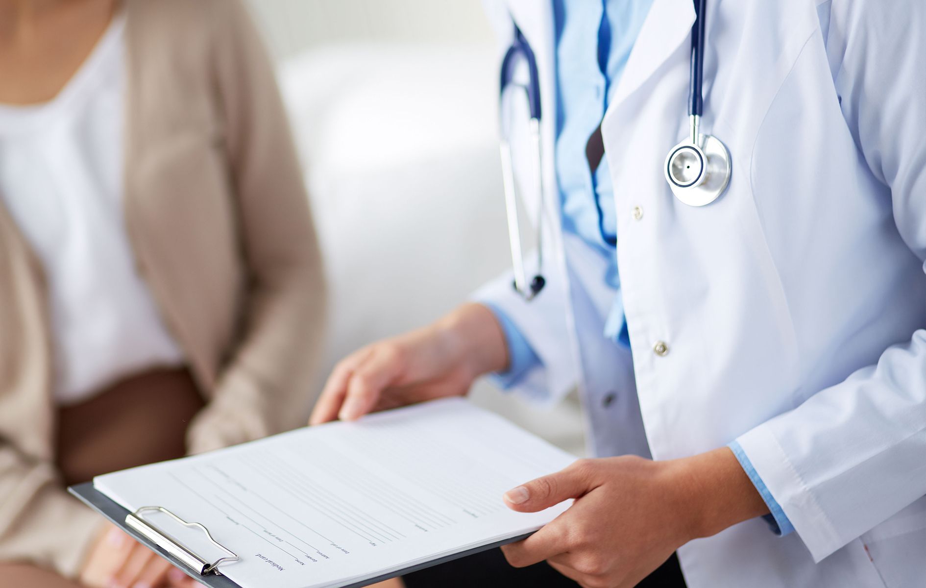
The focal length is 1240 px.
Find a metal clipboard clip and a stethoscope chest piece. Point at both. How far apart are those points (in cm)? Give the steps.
Metal clipboard clip: pixel (177, 545), depth: about 92.4 cm
Stethoscope chest piece: pixel (698, 170), depth: about 99.4 cm
Offset across the image: about 49.2 cm
Depth offset = 99.4 - 92.4 = 7.0 cm
Total distance = sqrt(offset across the image^2 + depth offset^2) = sqrt(49.2^2 + 7.0^2) = 49.7 cm
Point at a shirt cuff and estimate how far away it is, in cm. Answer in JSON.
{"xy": [763, 491], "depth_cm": 100.0}
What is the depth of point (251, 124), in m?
1.47
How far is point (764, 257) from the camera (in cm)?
99.4
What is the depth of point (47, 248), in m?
1.34
